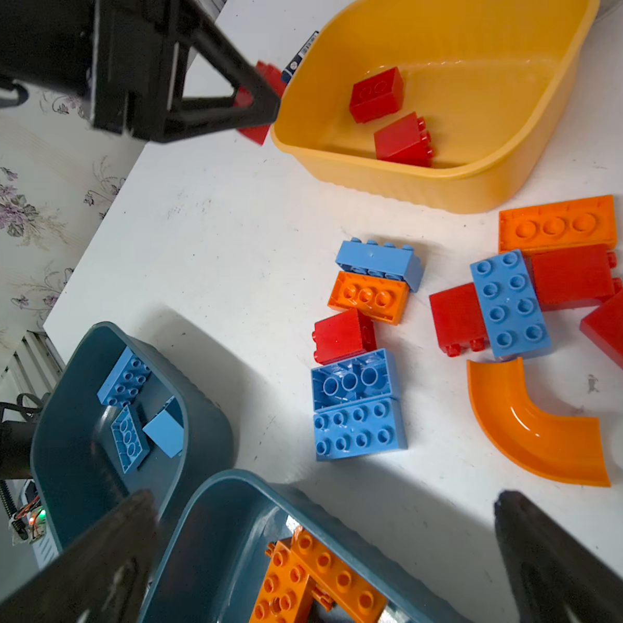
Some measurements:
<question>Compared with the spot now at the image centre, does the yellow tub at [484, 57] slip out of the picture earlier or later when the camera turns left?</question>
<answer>earlier</answer>
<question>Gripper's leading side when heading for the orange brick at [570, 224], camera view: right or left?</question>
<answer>right</answer>
